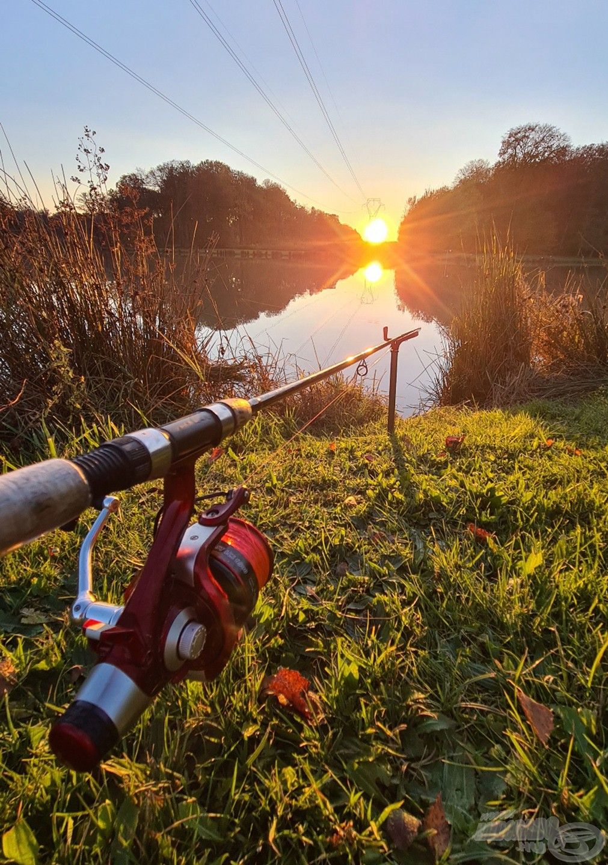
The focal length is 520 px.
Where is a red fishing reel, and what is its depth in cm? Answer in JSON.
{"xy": [163, 615], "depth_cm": 19.7}
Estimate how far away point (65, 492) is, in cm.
16.1
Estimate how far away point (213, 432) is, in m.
0.203
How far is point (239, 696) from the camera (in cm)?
24.2
